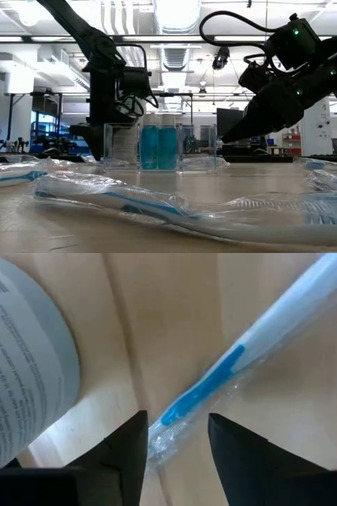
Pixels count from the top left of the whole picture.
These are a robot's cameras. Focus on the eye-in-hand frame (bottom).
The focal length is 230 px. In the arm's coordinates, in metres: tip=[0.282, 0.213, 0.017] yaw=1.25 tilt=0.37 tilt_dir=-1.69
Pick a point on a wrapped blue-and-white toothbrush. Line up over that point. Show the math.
Wrapped blue-and-white toothbrush: pixel (226, 366)
Going straight down, the gripper lands at: (179, 419)
Offset right in the picture ≈ 0.019 m
Offset up in the picture ≈ 0.031 m
Picture right, in the arm's axes = (cos(yaw), sin(yaw)) = (cos(1.25), sin(1.25)) = (0.315, 0.949)
Picture up, in the arm's axes = (-sin(yaw), cos(yaw)) = (-0.949, 0.315)
Move = offset right × picture right + offset up × picture up = 0.019 × (0.315, 0.949) + 0.031 × (-0.949, 0.315) = (-0.023, 0.028) m
Goal = tip + move = (0.282, 0.213) + (-0.023, 0.028) = (0.259, 0.241) m
Distance to move = √((-0.023)² + 0.028²) = 0.036 m
Already lined up (within 0.02 m)? 0.036 ≥ 0.02, so no
